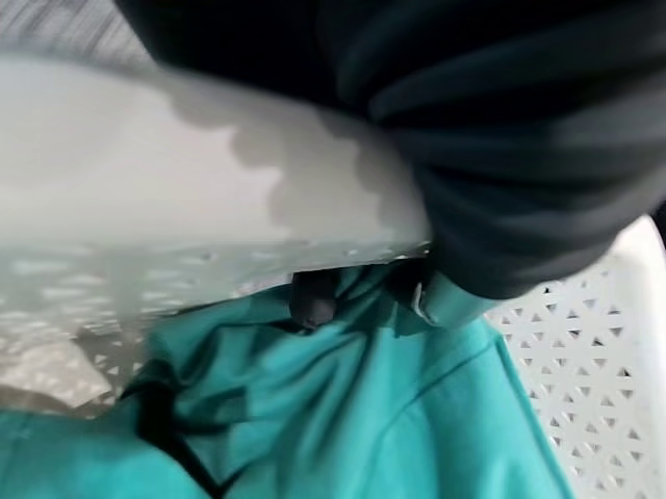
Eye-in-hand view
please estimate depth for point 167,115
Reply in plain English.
In camera coordinates, point 167,115 has a depth of 4.4 cm.
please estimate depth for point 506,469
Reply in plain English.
In camera coordinates, point 506,469 has a depth of 10.2 cm.
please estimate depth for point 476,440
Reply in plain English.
In camera coordinates, point 476,440 has a depth of 10.3 cm.
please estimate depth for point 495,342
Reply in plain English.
In camera coordinates, point 495,342 has a depth of 11.8 cm.
